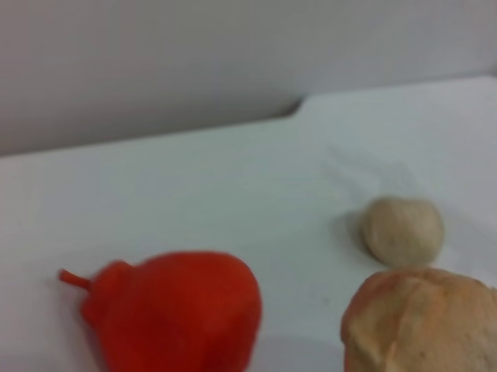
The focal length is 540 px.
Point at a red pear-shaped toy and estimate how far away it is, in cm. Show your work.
Pixel: (174, 331)
Edges: (100, 348), (259, 323)
Size in the image = √((259 − 100)² + (348 − 323)²) = 161 px
Physical size ≈ 7.6 cm
Distance = focal length × physical size ÷ size in the image = 540 × 7.6 ÷ 161 = 25.5 cm
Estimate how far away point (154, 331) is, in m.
0.236
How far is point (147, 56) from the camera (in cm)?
35.3
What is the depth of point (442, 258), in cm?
42.0
